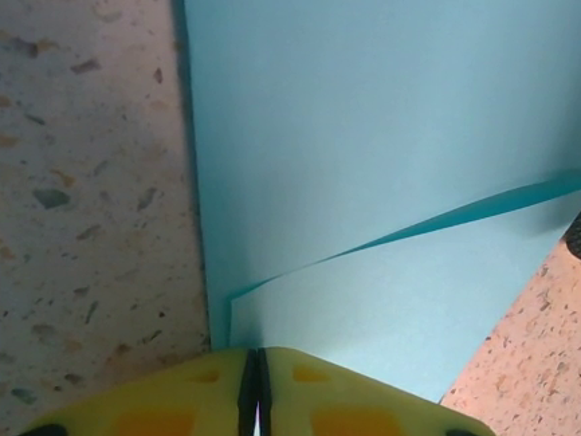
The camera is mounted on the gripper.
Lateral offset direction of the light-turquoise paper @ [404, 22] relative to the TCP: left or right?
Right.
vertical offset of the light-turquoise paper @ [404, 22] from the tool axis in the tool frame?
5.7 cm up.
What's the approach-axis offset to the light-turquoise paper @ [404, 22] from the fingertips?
1.9 cm.
